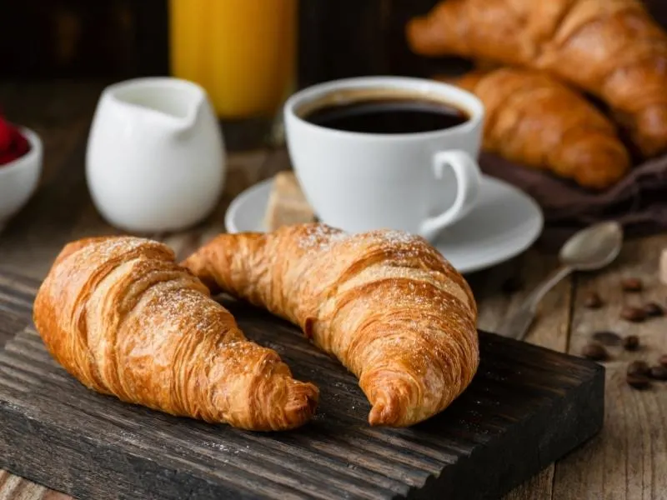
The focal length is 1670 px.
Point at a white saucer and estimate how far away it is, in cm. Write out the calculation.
Position in the image: (457, 242)
Opposite edges: (227, 212), (539, 229)
Size in pixels = √((539 − 227)² + (229 − 212)²) = 312 px
True size ≈ 14.6 cm
Depth = focal length × true size ÷ size in pixels = 1670 × 14.6 ÷ 312 = 78.1 cm
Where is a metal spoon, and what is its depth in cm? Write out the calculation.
Position in the image: (571, 260)
Opposite edges: (503, 335), (618, 223)
Size in pixels = √((618 − 503)² + (335 − 223)²) = 161 px
True size ≈ 7.4 cm
Depth = focal length × true size ÷ size in pixels = 1670 × 7.4 ÷ 161 = 76.8 cm
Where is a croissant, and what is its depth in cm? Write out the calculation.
Position in the image: (361, 308)
Opposite edges: (218, 236), (476, 368)
Size in pixels = √((476 − 218)² + (368 − 236)²) = 290 px
True size ≈ 10.7 cm
Depth = focal length × true size ÷ size in pixels = 1670 × 10.7 ÷ 290 = 61.6 cm
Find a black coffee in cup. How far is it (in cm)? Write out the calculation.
Position in the image: (388, 115)
Opposite edges: (303, 117), (468, 115)
Size in pixels = √((468 − 303)² + (117 − 115)²) = 165 px
True size ≈ 7.8 cm
Depth = focal length × true size ÷ size in pixels = 1670 × 7.8 ÷ 165 = 78.9 cm
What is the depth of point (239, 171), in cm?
91.2
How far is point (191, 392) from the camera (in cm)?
58.6
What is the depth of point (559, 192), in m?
0.838
